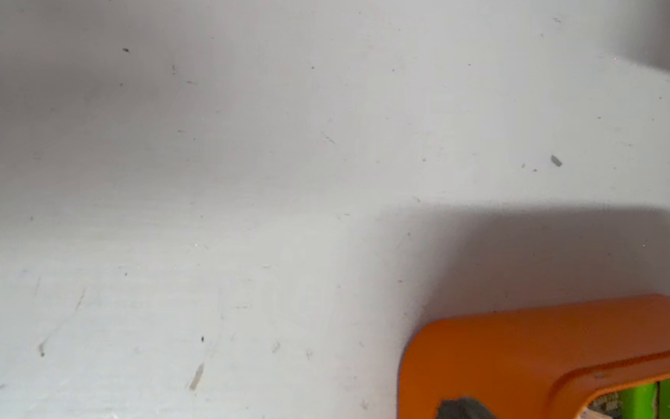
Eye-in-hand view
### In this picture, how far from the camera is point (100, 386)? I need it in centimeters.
15.6 cm

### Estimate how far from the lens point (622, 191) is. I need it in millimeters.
299 mm

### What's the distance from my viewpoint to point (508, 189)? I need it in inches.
10.0 in

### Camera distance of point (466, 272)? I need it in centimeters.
24.2 cm

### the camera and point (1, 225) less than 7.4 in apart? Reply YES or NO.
YES

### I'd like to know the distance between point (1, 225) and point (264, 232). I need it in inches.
3.4 in

